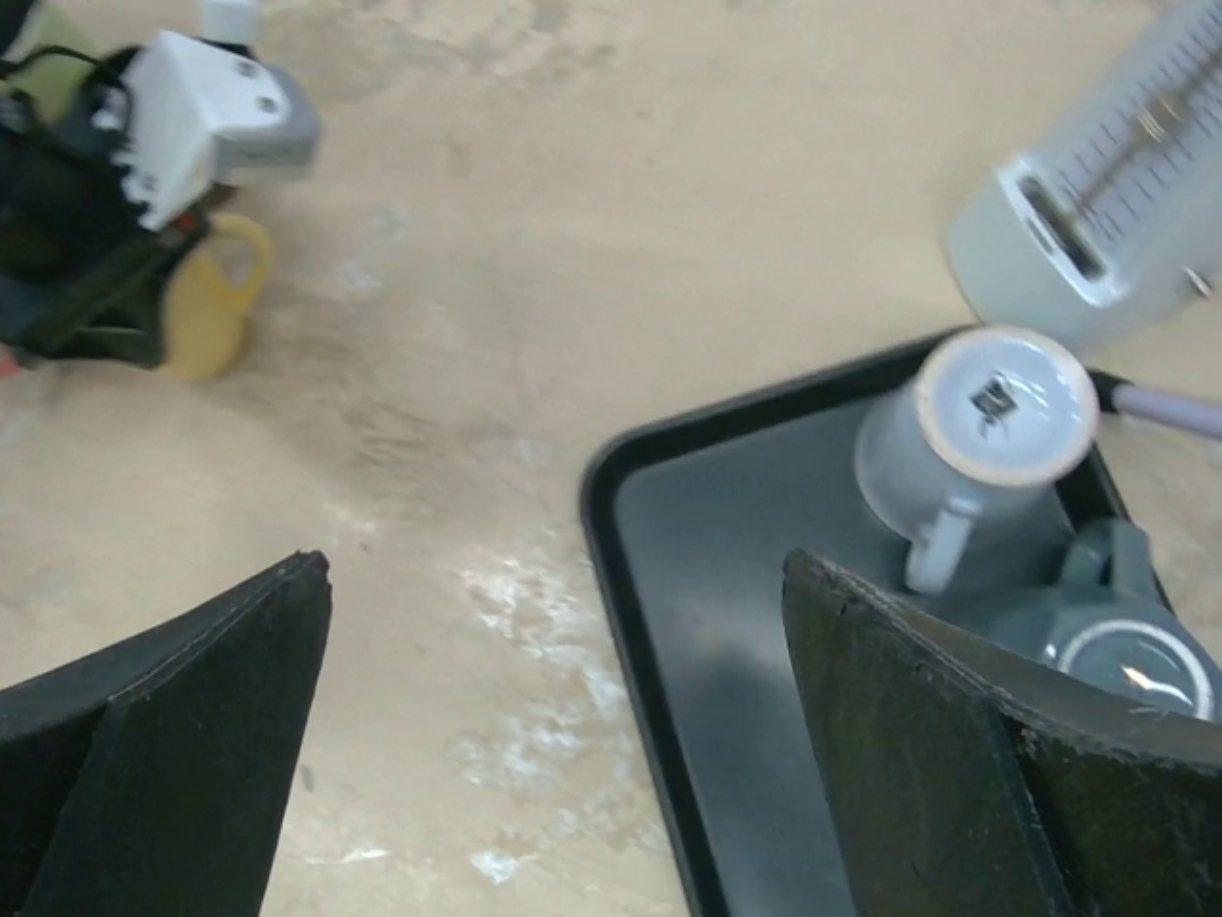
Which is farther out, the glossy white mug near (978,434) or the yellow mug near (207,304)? Looks like the yellow mug.
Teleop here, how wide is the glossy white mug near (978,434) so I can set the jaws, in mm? About 71 mm.
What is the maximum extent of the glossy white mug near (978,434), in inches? Looks like 4.5 in.
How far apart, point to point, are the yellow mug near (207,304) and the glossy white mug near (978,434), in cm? Best guess: 38.8 cm.
